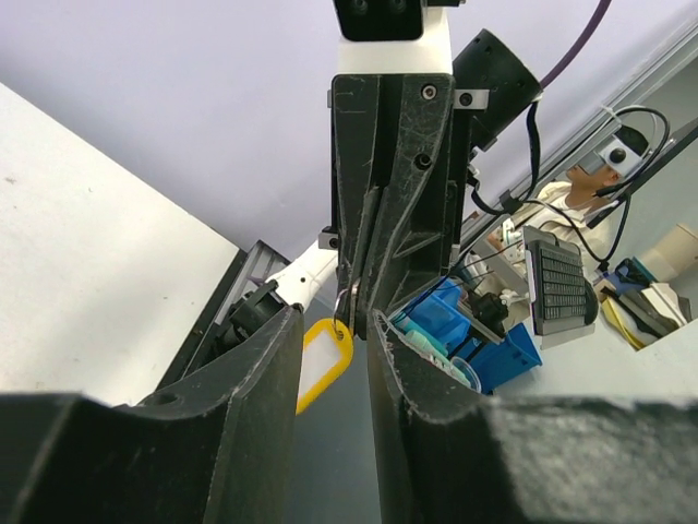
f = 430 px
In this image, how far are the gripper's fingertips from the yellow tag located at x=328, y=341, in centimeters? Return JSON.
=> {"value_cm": 1.8}
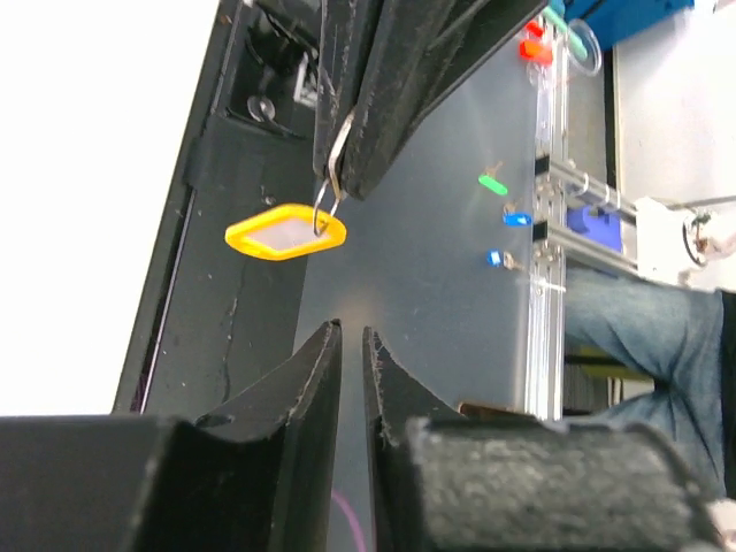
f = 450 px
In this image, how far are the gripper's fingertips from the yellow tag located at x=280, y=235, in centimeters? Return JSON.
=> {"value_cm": 4.0}
